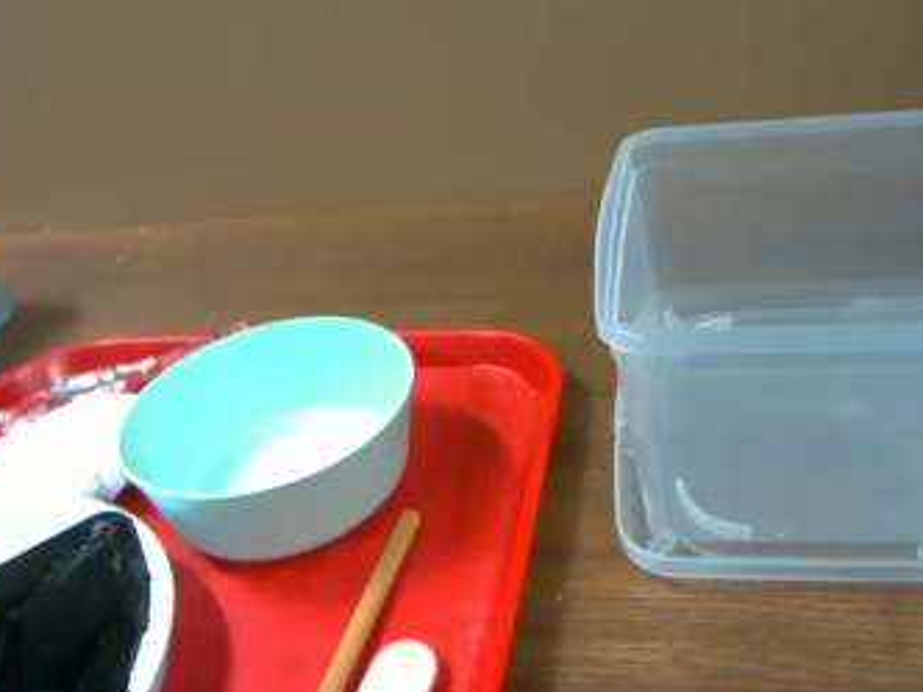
side offset from the fingertips to the bowl at (265, 432) (cm):
14.1 to the left
fingertips → the wooden chopstick (cm):
24.5
the bowl at (265, 432) forward offset from the fingertips along the approach axis (cm):
25.7
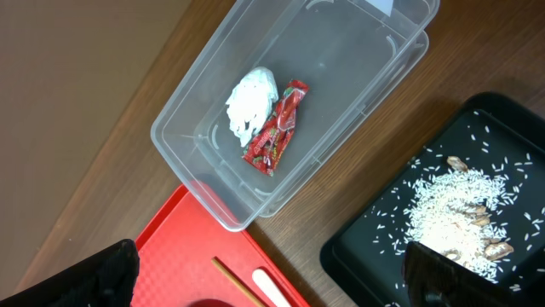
side offset from the fingertips to the black tray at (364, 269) (cm):
12.0 to the right
fingertips → the chopstick (cm):
36.1
the black tray forward offset from the fingertips along the approach axis (cm):
18.9
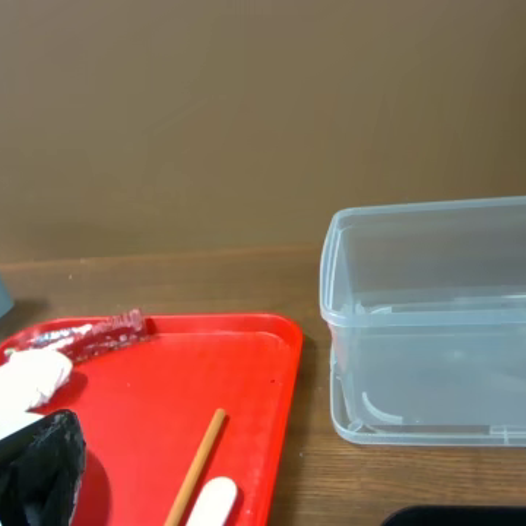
side offset from the fingertips to the wooden chopstick (cm):
7.8 to the left
the wooden chopstick forward offset from the fingertips along the approach axis (cm):
13.5
